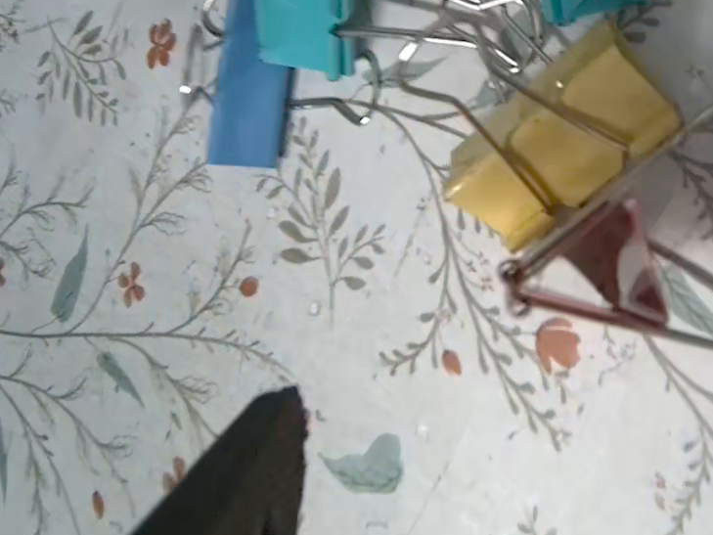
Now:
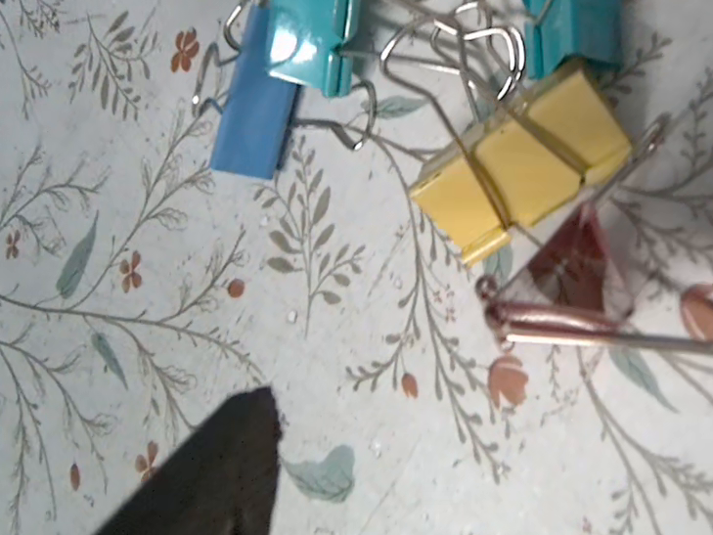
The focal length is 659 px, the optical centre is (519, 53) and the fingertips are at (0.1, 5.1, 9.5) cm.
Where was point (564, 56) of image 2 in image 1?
out of view
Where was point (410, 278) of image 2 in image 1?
[438, 251]
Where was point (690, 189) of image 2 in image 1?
out of view
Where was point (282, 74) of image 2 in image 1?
[273, 58]
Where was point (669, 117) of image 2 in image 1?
[704, 46]
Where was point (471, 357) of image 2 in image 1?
[515, 324]
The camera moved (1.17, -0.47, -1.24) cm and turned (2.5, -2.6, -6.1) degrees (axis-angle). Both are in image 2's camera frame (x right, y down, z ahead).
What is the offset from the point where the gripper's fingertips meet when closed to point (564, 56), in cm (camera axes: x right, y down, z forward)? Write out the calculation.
In image 1: out of view, so can't triangulate
Estimated depth ~ 15.7 cm
Right of the camera = (x - centre x) * depth / focal length = (564 - 519) * 15.7 / 659 = 1.1 cm
Down from the camera = (y - centre y) * depth / focal length = (56 - 53) * 15.7 / 659 = 0.1 cm
From the fingertips = (right, down, depth) - fingertips = (1.1, 0.1, 15.7) - (0.1, 5.1, 9.5) = (1.0, -5.0, 6.2) cm
If I closed now, would that point be between the fingertips? no
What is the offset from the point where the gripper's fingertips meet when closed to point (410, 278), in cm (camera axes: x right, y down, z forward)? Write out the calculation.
In image 1: (438, 251)
Lens distortion: small
Without the rotation = (438, 251) rotated by (-2.5, 2.6, 6.1) degrees = (445, 273)
Disparity in x = 445 - 410 = 35 px
Pixels from centre = 445 - 519 = -74 px
Depth = (focal length * move right - pixels from centre * move ahead) / disparity = (659 * 1.17 - (-74) * (-1.24)) / 35 = (771.03 - 91.76) / 35 = 679.27 / 35 = 19.4 cm
Right of the camera ~ -3.2 cm
Down from the camera ~ 6.2 cm
From the fingertips = (right, down, depth) - fingertips = (-3.2, 6.2, 19.4) - (0.1, 5.1, 9.5) = (-3.3, 1.1, 9.9) cm
If I closed now, would that point be between the fingertips? no
